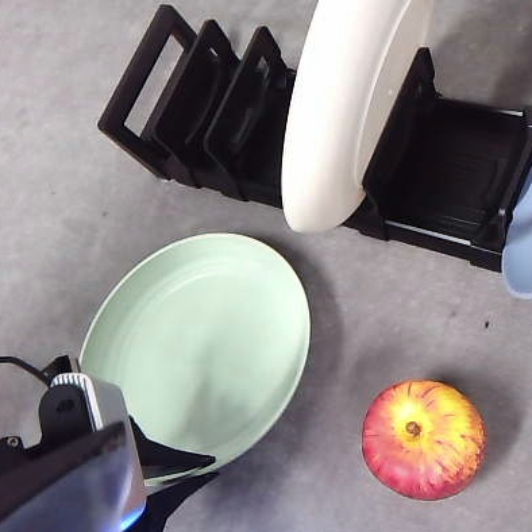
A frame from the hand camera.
Is the apple at pixel (424,435) left or right of the robot hand?
[a] right
[b] left
=> a
Check whether the green plate at pixel (199,334) sits less than 600 millimeters away from the jaw tips.
[a] Yes
[b] No
=> a
In the direction the gripper is pointing, how far off is the apple at pixel (424,435)?
[a] 182 millimeters
[b] 90 millimeters
=> a
